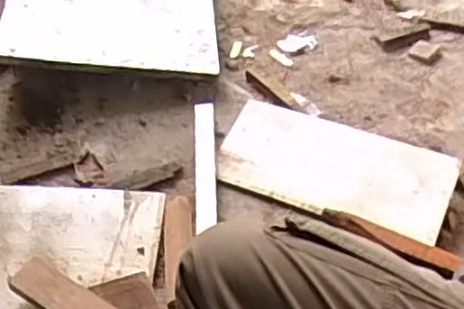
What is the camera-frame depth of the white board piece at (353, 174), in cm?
100.0
